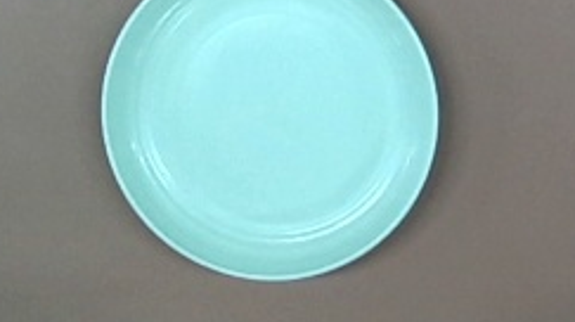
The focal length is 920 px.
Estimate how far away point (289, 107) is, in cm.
55.7
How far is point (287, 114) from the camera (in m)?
0.558
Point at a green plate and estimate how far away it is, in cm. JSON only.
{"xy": [268, 88], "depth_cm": 55.6}
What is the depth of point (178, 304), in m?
0.583
